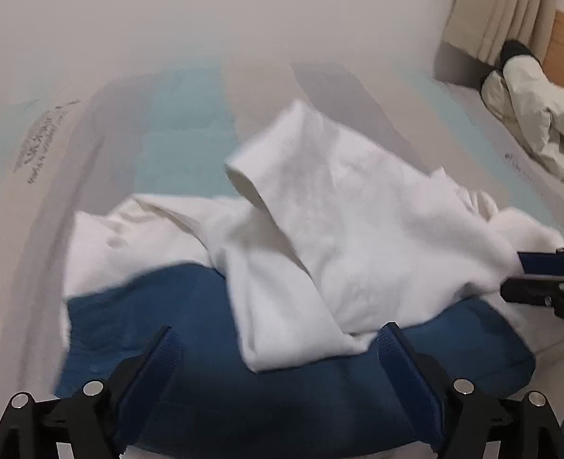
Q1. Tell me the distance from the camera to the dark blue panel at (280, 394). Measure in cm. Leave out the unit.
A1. 12.7

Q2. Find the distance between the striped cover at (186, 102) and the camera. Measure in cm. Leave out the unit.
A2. 43.8

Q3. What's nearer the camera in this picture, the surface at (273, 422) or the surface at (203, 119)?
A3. surface at (273, 422)

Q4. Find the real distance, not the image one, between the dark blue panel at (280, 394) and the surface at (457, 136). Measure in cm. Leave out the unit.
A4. 56.0

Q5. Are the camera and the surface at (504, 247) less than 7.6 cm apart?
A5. no

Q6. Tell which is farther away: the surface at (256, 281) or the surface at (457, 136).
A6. surface at (457, 136)

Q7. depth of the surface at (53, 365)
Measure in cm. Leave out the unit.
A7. 14.6

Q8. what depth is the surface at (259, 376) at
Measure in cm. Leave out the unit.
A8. 13.1

